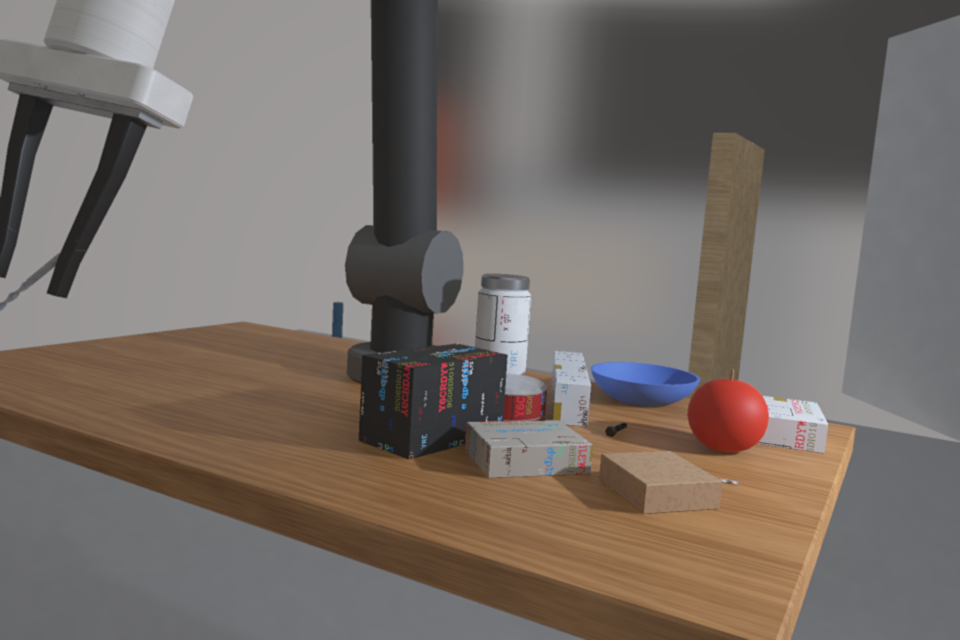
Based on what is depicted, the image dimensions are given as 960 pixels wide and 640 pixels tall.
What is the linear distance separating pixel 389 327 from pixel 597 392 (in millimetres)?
260

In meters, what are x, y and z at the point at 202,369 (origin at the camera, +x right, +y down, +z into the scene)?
(-0.328, 0.058, 0.922)

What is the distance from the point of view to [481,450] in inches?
24.85

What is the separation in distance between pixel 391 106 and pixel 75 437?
45.5 cm

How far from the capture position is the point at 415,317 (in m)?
0.90

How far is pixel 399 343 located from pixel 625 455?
0.36m

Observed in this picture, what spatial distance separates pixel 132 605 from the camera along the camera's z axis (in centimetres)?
216.9

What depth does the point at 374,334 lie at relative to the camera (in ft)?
3.01

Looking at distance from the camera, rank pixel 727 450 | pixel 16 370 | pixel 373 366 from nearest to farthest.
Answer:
pixel 373 366
pixel 727 450
pixel 16 370

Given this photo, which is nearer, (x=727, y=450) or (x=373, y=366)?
(x=373, y=366)

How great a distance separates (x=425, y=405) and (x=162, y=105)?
301 millimetres

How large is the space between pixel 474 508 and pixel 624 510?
109 millimetres

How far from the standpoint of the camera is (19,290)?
51.6cm

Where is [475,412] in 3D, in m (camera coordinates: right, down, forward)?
(-0.004, 0.083, 0.698)

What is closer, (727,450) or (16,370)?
(727,450)

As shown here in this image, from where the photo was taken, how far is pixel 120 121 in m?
0.50

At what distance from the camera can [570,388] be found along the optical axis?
2.547ft

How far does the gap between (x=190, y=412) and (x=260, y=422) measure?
74 mm

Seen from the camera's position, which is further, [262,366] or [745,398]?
[262,366]

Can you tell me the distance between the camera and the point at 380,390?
661 mm

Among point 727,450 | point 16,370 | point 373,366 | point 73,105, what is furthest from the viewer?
point 16,370

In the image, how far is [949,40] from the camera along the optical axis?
4786mm

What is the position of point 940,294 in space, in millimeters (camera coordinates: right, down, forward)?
(2809, -156, 4761)
